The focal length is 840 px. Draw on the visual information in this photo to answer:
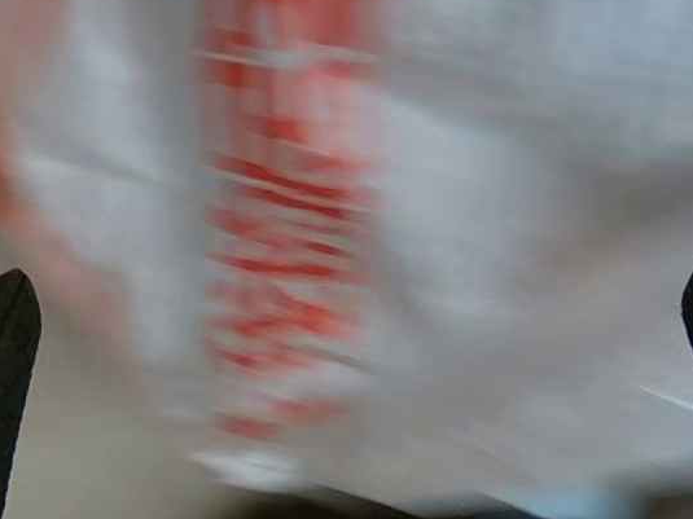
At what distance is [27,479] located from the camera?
0.401 meters

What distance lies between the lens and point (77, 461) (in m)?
0.416

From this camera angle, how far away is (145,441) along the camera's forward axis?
0.452 meters

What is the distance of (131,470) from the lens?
0.447 metres

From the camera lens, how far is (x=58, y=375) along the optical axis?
1.271 ft

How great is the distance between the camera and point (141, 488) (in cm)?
45.9
